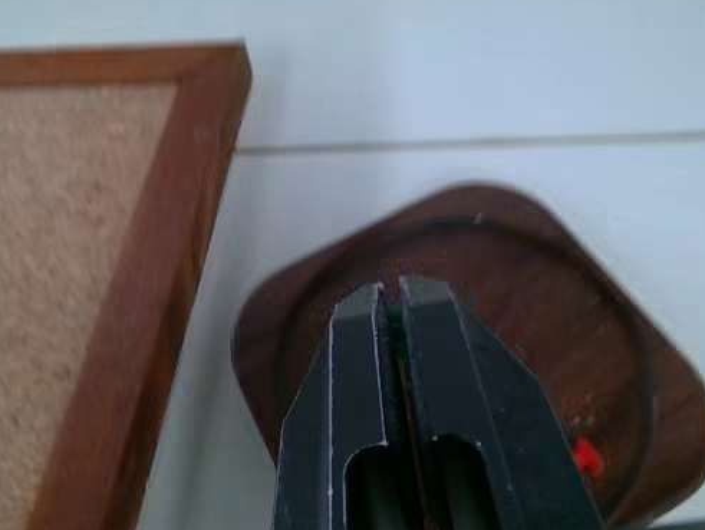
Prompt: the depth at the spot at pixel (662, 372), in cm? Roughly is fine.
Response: 13cm.

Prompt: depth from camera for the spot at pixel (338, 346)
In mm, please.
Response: 78mm.

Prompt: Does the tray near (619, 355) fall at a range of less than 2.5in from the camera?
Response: Nope.

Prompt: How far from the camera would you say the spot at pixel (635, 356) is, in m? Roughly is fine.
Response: 0.13m.

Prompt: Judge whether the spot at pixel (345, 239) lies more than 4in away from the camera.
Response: Yep.

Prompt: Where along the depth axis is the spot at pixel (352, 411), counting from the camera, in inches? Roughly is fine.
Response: 3in.

